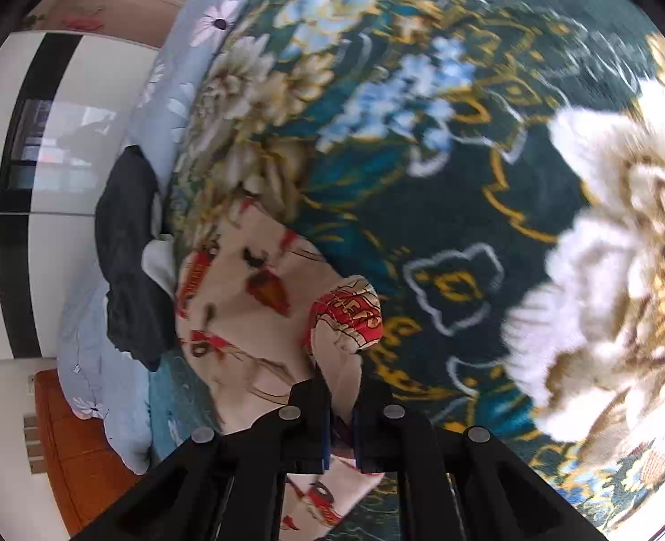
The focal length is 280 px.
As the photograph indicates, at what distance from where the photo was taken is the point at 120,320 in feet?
1.657

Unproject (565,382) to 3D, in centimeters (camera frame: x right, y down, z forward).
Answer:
(12.0, 5.5, 9.6)

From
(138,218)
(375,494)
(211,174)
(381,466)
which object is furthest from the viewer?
(138,218)

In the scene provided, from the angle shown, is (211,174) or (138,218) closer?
(211,174)

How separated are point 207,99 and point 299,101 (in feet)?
0.878

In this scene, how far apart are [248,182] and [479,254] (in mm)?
231

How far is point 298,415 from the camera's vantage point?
0.074 m

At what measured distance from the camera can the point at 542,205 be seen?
10.9 cm

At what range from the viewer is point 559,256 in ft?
0.342

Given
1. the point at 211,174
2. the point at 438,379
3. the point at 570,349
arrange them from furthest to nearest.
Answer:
the point at 211,174, the point at 438,379, the point at 570,349

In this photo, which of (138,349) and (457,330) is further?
(138,349)

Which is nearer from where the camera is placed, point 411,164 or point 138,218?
point 411,164

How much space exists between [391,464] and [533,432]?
108mm

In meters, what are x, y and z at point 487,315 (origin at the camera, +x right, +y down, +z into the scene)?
(0.082, 0.023, 0.129)

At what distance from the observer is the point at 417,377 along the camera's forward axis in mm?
153

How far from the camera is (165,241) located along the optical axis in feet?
1.242

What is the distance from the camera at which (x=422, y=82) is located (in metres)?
0.149

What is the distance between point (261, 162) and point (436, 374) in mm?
241

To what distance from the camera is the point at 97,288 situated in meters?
0.742

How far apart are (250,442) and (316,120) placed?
0.229m

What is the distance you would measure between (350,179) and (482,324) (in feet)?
0.419

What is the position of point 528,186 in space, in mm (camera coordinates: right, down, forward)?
(101, -45, 113)

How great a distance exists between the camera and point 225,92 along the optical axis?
1.090ft
